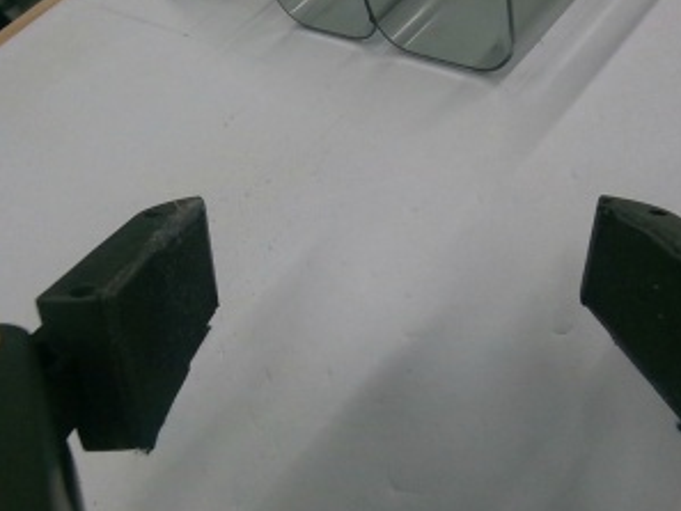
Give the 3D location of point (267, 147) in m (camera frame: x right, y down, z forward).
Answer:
(-0.027, -0.040, 0.188)

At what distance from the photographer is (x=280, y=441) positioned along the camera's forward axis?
124 millimetres

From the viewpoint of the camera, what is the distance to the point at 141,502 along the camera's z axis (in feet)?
0.424

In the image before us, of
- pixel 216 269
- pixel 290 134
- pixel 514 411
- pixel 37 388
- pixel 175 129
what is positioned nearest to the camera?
pixel 37 388

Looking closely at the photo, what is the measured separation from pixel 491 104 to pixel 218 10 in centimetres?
17.1

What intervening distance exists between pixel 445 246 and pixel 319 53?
115 millimetres

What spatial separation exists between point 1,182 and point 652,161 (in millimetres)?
266

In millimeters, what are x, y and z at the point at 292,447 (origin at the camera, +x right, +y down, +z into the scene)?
(-12, 47, 122)

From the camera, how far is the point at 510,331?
11.8 cm

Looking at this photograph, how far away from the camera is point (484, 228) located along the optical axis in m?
0.136

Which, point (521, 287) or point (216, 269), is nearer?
point (521, 287)

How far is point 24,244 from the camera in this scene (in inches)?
8.18

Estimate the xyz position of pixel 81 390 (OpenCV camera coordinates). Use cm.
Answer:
(-3.7, 1.9, 7.3)

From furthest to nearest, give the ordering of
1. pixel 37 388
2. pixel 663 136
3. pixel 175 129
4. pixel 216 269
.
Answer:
pixel 175 129 → pixel 216 269 → pixel 663 136 → pixel 37 388

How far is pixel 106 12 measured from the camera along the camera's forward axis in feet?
1.024

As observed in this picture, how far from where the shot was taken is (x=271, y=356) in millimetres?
139

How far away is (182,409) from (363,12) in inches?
6.68

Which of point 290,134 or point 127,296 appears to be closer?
point 127,296

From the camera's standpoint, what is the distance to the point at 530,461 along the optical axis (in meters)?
0.102

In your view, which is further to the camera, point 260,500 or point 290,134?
point 290,134

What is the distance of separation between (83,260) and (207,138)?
5.20 inches

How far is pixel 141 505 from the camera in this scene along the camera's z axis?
129 mm

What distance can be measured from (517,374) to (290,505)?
6.1cm
